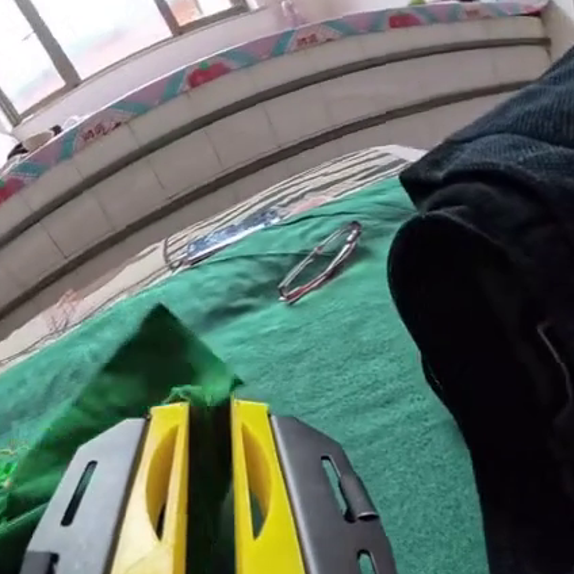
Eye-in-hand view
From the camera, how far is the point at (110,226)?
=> I'd say 1.469 m.
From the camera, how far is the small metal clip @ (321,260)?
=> I'd say 0.576 m.
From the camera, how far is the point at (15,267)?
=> I'd say 1.371 m.
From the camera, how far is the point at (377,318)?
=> I'd say 0.447 m.
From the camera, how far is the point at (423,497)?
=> I'd say 0.262 m.
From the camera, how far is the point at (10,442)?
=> I'd say 0.463 m.
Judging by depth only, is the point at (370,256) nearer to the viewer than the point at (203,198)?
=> Yes
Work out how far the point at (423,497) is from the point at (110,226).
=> Straight line: 1.518 m.
